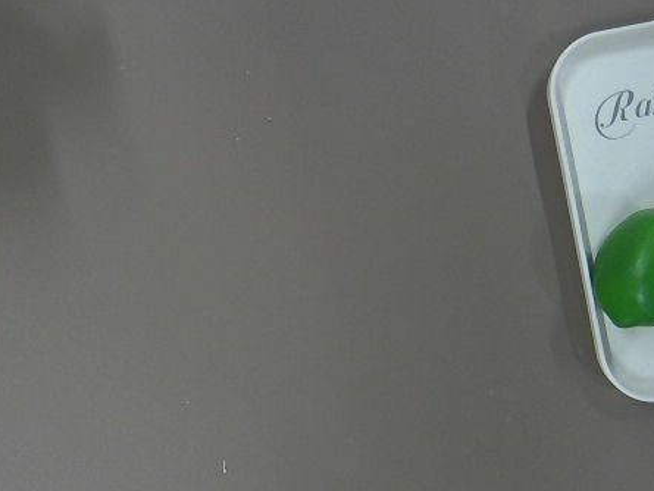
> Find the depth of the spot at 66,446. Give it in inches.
15.5 in.
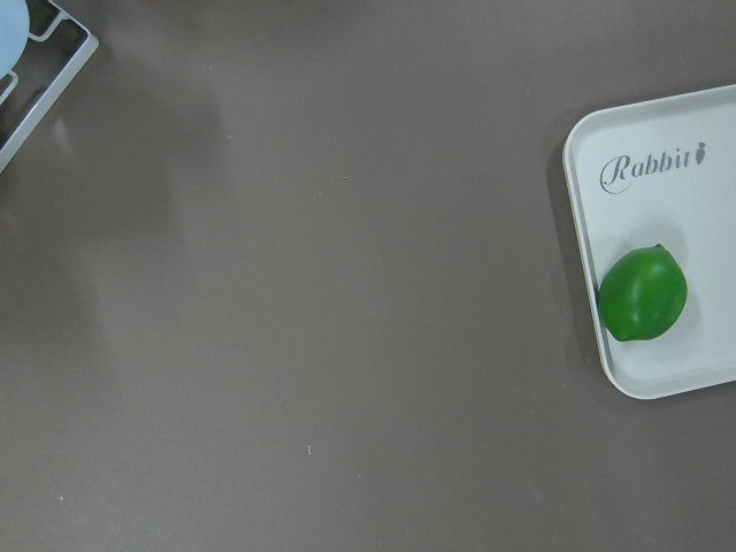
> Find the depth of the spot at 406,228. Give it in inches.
15.9 in.
